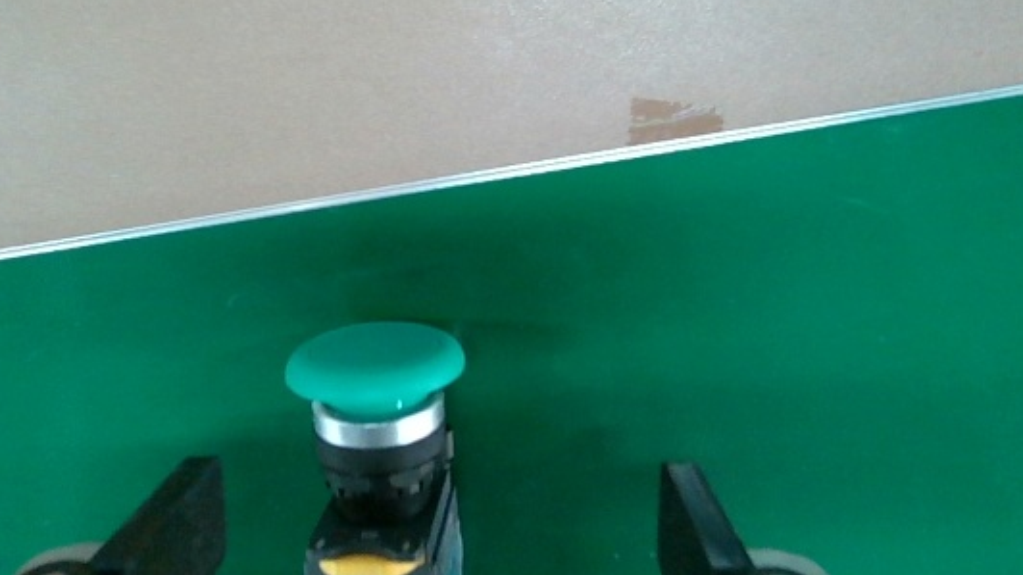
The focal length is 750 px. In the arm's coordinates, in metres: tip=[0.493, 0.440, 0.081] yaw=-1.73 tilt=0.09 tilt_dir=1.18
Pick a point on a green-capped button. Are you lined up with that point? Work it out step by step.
Green-capped button: at (374, 410)
Spot straight below the gripper: (451, 469)
Offset right in the picture ≈ -0.014 m
Offset up in the picture ≈ 0.018 m
Picture right, in the arm's axes = (cos(yaw), sin(yaw)) = (cos(-1.73), sin(-1.73)) = (-0.159, -0.987)
Picture up, in the arm's axes = (-sin(yaw), cos(yaw)) = (0.987, -0.159)
Move = offset right × picture right + offset up × picture up = -0.014 × (-0.159, -0.987) + 0.018 × (0.987, -0.159) = (0.020, 0.011) m
Goal = tip + move = (0.493, 0.440) + (0.020, 0.011) = (0.513, 0.451) m
Distance to move = √(0.020² + 0.011²) = 0.023 m
Lined up (within 0.02 m)? 0.023 ≥ 0.02, so no
